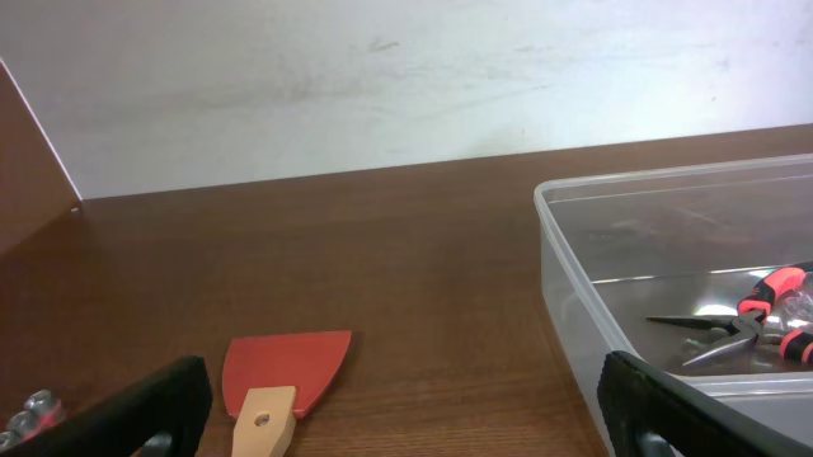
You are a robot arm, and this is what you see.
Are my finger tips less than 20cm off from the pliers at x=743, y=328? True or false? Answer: false
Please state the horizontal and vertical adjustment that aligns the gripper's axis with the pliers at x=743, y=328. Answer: 23.1cm to the right, then 11.2cm down
